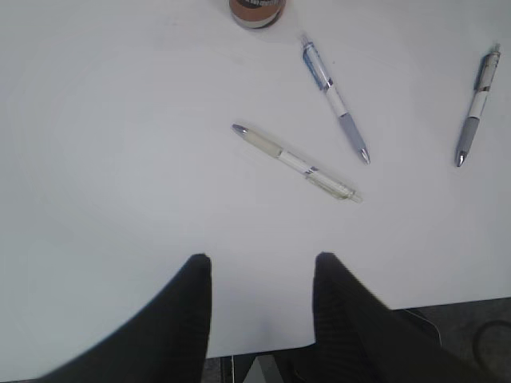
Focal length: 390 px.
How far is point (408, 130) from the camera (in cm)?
41.2
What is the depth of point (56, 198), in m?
0.36
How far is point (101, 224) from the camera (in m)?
0.36
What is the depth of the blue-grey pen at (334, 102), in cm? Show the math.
Real size ≈ 14.5 cm
Opposite edges: (301, 39), (366, 163)
Apparent size = √((366 − 301)² + (163 − 39)²) = 140 px
Distance from the camera = focal length × real size ÷ apparent size = 390 × 14.5 ÷ 140 = 40.4 cm
